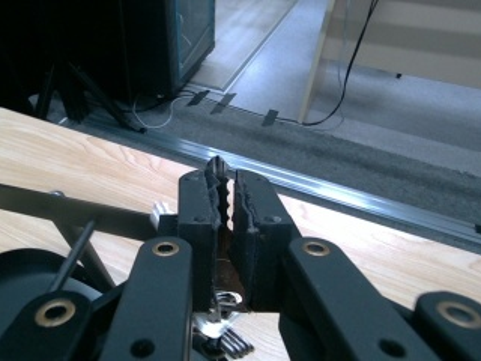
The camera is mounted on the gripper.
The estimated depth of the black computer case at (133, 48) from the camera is 153 cm.
